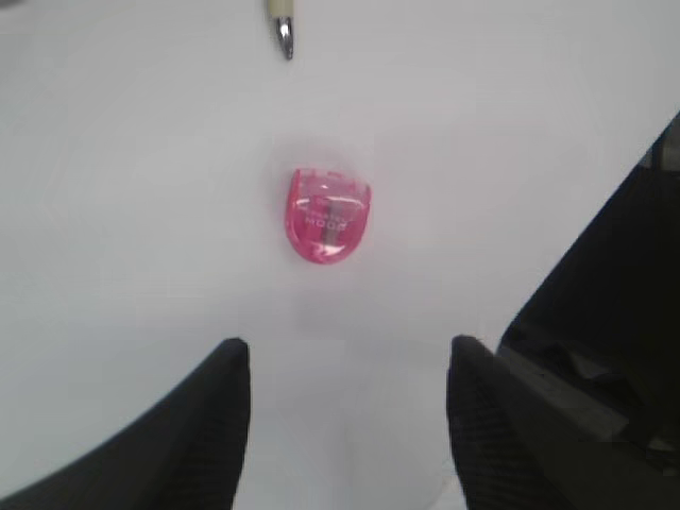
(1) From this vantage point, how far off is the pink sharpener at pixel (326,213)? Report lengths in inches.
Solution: Around 8.9 inches.
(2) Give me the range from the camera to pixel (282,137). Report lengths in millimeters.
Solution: Around 236 millimeters.
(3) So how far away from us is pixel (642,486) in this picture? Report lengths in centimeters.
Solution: Around 6.5 centimeters.
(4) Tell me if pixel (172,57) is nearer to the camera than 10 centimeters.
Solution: No.
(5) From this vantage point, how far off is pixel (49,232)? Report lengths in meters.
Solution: Around 0.232 meters.
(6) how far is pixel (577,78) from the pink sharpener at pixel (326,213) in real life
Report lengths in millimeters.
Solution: Around 134 millimeters.
